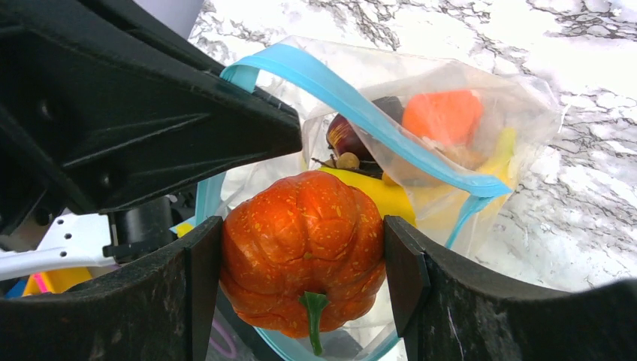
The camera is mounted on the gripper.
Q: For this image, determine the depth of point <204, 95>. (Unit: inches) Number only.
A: 4.0
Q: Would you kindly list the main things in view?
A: Gripper fingers, a pumpkin, a clear bag with items inside, a marbled surface.
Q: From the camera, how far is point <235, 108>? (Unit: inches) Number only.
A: 4.2
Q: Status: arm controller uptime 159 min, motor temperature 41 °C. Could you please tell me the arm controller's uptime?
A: The arm controller's uptime is 159 min.
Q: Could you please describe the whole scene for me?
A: Black gripper fingers are around an orange pumpkin with a green stem, at the opening of a clear plastic bag with a blue edge. Inside the bag are other items, including yellow, orange and dark reddish-brown ones. The bag rests on a white surface with grey marble-like veins.
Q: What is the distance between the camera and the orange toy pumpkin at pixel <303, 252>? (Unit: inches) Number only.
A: 4.7
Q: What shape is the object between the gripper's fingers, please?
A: It is round and slightly squat, with soft ridges.
